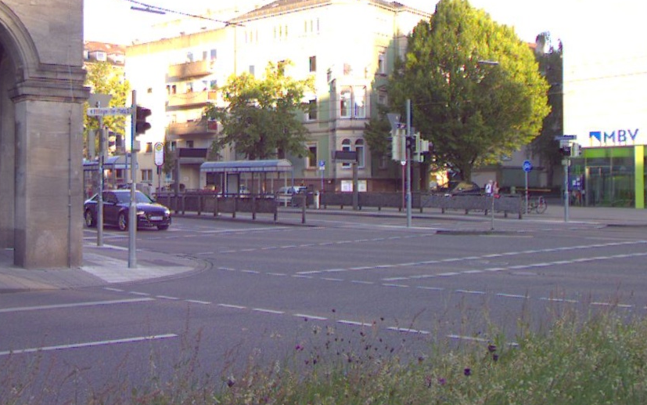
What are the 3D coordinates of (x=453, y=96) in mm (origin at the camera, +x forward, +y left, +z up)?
(57305, -8861, 7228)

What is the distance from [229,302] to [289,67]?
191ft

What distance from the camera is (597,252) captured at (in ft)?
60.2

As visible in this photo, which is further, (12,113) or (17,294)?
(12,113)

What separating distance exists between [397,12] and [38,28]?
57.8m

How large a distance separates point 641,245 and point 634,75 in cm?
4112

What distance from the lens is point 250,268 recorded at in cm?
1543

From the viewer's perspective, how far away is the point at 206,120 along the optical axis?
71.8 metres

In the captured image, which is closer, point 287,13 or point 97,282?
point 97,282

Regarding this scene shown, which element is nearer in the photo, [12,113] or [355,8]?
[12,113]

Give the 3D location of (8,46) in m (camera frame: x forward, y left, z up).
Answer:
(13.97, 6.04, 2.90)

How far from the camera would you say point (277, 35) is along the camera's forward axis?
224 feet

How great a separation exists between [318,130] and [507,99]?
1502cm

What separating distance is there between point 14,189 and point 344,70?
53.4 metres

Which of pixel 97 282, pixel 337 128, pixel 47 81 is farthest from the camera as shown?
pixel 337 128

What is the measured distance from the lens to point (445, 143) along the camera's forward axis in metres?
67.6

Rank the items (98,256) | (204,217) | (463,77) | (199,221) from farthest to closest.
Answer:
(463,77) > (204,217) > (199,221) > (98,256)

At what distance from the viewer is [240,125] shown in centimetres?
6080

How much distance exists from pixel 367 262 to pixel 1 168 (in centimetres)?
843

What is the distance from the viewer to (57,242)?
565 inches

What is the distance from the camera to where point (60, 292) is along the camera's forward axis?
1138 cm

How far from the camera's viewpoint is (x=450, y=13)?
60.0 meters

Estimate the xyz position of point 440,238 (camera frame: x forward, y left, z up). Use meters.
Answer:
(22.26, -3.05, -0.92)
